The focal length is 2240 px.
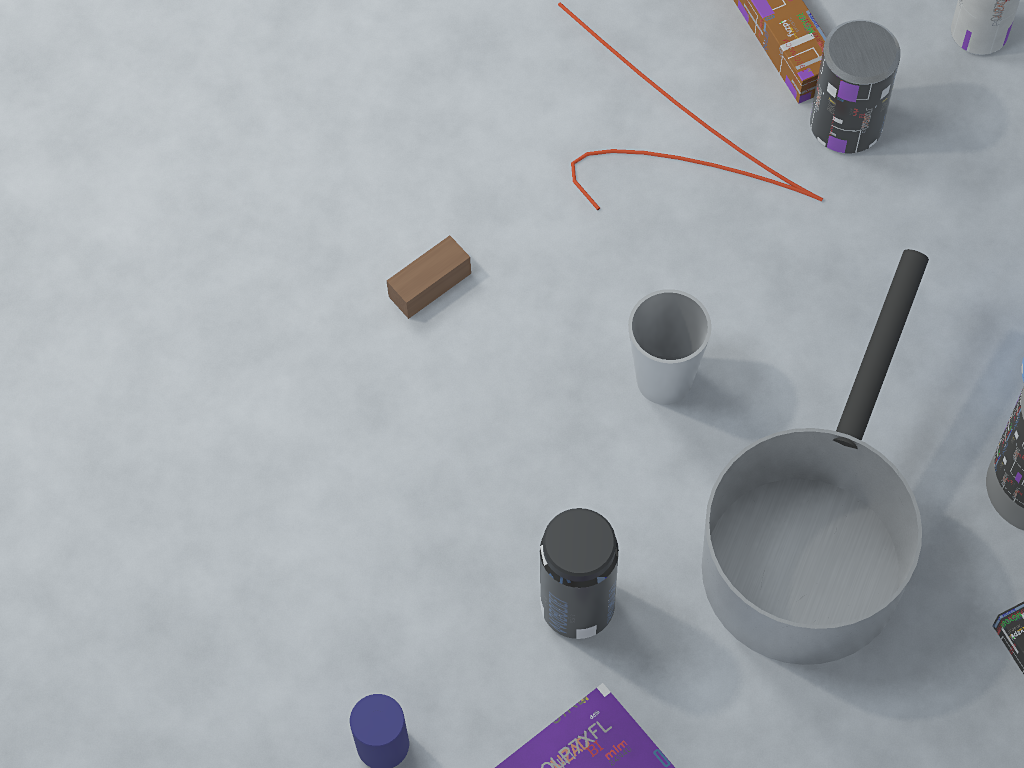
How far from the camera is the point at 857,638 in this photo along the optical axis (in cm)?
177.6

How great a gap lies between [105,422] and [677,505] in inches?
19.41

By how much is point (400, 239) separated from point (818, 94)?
15.37 inches

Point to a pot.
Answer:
(817, 522)

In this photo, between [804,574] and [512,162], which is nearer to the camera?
[804,574]

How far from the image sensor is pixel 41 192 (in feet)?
6.615

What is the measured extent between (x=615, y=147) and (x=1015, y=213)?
0.361m

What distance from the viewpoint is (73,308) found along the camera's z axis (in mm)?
1965

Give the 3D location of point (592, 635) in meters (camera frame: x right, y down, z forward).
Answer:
(0.065, 0.204, 1.819)

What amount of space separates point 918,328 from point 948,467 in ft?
0.434

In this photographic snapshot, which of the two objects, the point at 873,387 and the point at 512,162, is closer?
the point at 873,387

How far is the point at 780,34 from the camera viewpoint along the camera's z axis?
6.658 feet

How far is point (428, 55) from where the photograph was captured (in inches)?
81.59

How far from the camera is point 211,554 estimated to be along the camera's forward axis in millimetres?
1863

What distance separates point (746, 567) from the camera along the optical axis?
1.846 m

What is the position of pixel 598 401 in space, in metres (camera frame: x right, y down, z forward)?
(0.074, 0.015, 1.917)

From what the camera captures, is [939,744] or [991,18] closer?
[939,744]

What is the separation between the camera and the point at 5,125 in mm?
2048
